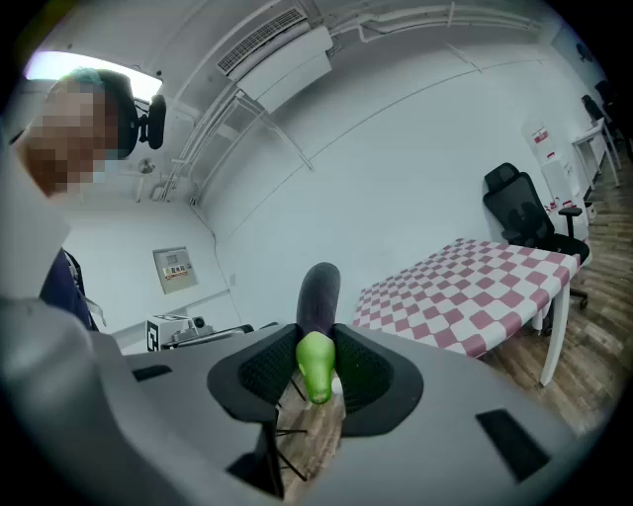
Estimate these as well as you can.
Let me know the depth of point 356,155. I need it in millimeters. 1205 mm
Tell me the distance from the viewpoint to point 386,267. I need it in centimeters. 124 cm
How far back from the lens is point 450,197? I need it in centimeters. 95 cm
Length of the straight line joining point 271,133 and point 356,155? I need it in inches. 43 in
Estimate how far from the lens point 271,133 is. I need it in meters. 1.48 m
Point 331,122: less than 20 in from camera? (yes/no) No
